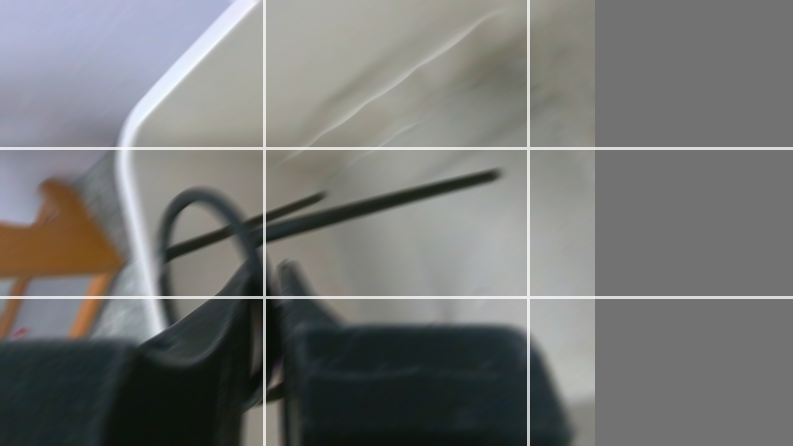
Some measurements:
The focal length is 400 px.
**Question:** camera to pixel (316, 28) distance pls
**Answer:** ~17.7 cm.

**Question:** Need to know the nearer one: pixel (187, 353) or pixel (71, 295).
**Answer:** Pixel (187, 353).

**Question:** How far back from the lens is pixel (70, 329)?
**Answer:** ~50.7 cm.

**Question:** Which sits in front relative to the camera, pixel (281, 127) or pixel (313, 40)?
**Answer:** Pixel (313, 40).

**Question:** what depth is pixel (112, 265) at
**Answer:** ~43.7 cm.

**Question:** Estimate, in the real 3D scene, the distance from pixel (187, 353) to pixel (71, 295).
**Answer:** ~52.3 cm.

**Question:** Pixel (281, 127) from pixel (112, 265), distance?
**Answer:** ~29.9 cm.

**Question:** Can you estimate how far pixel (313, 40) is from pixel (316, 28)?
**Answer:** ~0.6 cm.

